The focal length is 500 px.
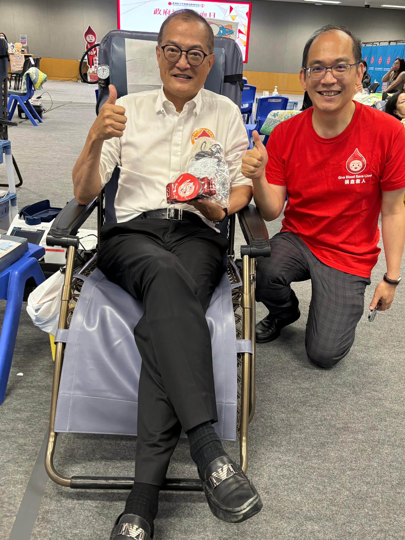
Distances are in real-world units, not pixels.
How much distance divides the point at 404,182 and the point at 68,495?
152 cm

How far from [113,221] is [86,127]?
6.51 metres

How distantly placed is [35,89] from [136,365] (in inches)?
295

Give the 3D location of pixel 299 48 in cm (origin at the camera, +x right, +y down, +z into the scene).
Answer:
(367, -835, 1919)

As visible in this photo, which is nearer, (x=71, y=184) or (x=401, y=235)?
(x=401, y=235)

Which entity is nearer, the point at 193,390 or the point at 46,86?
the point at 193,390

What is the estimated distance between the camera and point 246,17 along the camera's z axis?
675 inches

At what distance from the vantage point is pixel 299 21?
18.8 meters

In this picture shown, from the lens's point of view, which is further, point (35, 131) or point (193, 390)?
point (35, 131)

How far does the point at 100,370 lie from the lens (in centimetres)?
138

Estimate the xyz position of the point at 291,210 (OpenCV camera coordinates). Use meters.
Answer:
(0.37, -0.25, 2.11)

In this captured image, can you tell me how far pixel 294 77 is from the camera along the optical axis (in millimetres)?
18903

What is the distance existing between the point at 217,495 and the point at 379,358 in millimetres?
1305

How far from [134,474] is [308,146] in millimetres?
1309

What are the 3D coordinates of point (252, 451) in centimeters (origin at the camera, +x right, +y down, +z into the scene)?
(16, 58, 158)

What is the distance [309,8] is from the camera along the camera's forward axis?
18617mm

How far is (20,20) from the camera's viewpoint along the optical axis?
19.3 meters

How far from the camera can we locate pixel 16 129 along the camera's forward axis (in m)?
7.32

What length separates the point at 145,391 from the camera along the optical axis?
1270 millimetres

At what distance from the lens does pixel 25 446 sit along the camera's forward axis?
5.03 ft

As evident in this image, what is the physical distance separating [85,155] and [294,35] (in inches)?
779

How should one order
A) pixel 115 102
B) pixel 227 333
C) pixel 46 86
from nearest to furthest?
pixel 227 333 < pixel 115 102 < pixel 46 86

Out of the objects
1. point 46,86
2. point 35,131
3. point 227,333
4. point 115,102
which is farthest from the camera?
point 46,86
